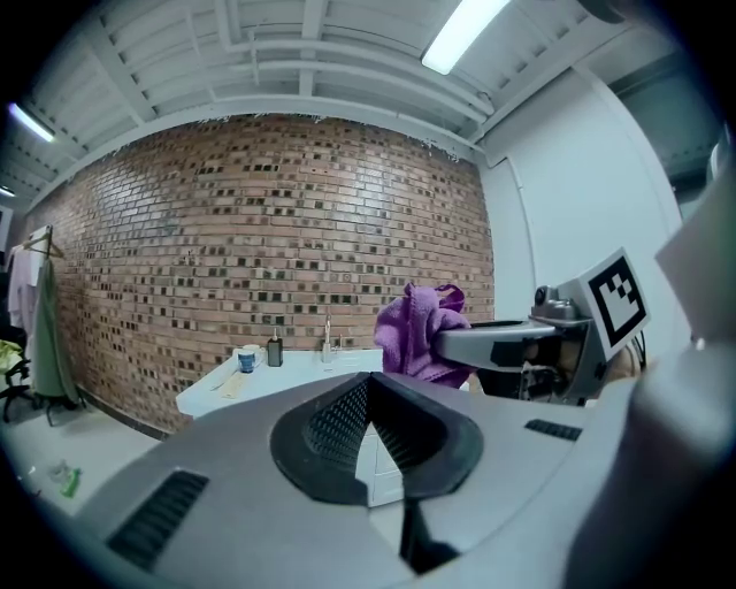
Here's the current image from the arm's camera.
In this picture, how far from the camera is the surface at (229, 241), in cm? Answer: 77.8 cm
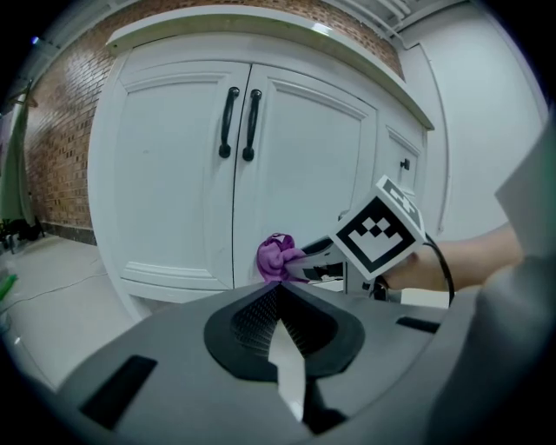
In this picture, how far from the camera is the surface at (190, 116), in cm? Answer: 15.3 cm
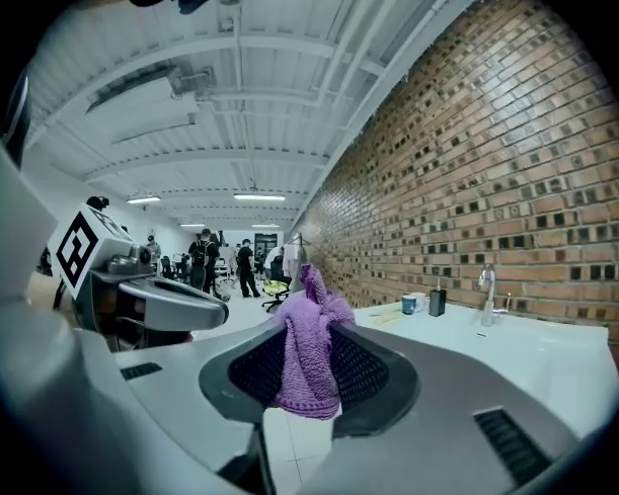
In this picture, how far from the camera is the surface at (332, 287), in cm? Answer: 214.8 cm
